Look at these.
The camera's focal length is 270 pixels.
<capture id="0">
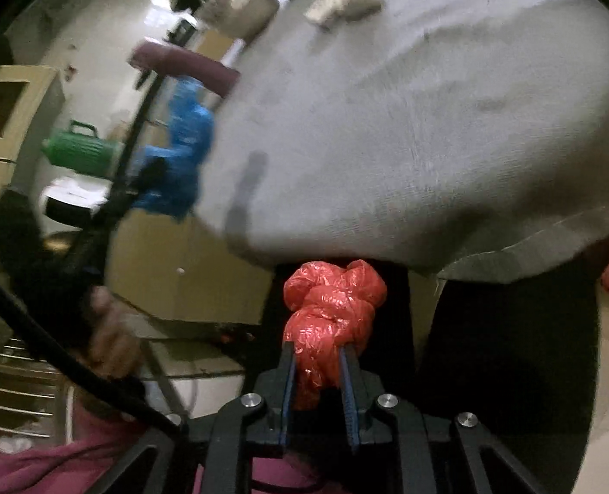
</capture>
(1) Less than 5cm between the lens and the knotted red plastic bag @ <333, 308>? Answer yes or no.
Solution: no
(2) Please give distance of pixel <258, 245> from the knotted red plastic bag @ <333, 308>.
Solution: 12.1cm
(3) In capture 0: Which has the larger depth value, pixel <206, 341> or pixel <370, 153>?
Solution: pixel <206, 341>
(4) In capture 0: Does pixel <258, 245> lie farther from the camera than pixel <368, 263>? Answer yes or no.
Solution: yes
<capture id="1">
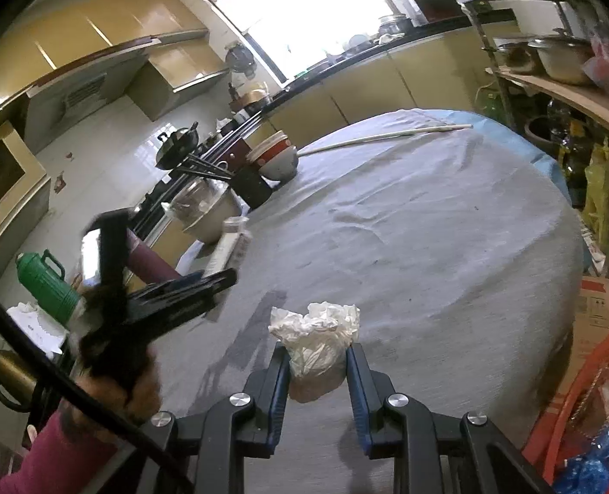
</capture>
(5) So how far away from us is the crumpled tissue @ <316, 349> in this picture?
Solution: 11.1cm
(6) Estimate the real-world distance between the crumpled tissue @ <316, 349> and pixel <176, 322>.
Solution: 12.5cm
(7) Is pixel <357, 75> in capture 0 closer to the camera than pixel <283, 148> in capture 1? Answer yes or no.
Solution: yes
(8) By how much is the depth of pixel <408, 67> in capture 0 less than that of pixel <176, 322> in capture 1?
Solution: 3.5cm
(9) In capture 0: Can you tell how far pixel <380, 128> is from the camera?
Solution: 15.3cm
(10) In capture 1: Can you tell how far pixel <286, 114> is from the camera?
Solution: 153.3cm
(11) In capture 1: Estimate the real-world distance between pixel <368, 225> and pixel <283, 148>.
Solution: 37.3cm
